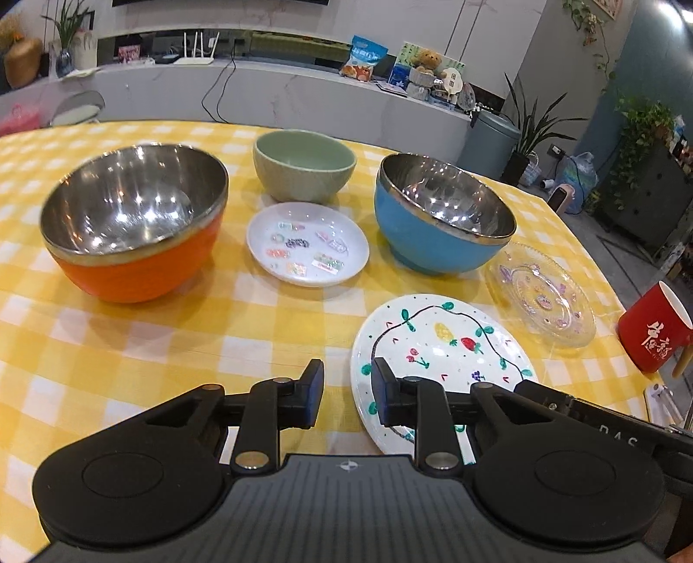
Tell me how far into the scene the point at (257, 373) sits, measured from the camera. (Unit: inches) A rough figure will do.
7 in
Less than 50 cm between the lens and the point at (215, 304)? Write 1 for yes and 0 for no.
1
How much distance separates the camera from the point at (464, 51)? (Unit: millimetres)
1380 mm
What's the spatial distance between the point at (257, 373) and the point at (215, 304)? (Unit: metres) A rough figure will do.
0.06 m
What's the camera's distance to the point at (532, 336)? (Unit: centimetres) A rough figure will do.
26 cm
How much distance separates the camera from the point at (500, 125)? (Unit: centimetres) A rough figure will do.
129 cm
